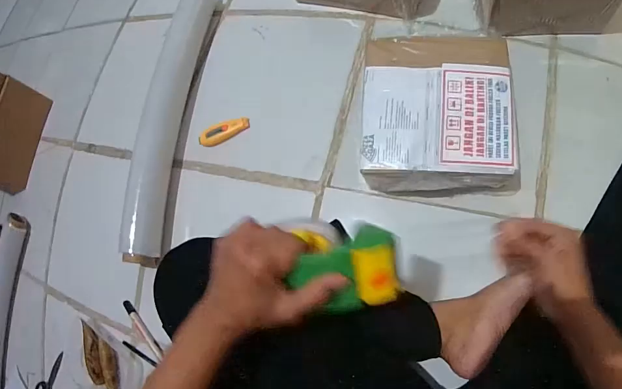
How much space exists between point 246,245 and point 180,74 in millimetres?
486

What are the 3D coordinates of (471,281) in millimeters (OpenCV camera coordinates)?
(220, 123, 517)

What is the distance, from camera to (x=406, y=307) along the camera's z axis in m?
0.534

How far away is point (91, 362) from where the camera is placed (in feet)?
2.036

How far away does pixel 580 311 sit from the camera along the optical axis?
29.1 cm

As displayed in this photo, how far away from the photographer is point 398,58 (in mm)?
518

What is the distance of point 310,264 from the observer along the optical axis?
33.8 cm

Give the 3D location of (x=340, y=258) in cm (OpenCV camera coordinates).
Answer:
(2.4, 5.5, 34.1)

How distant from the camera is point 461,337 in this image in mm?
440

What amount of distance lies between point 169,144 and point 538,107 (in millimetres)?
612

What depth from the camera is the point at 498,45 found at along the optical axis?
492 mm

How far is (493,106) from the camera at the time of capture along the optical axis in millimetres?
471

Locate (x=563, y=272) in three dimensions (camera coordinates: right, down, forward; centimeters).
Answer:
(22.8, 7.2, 31.0)

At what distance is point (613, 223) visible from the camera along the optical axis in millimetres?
435
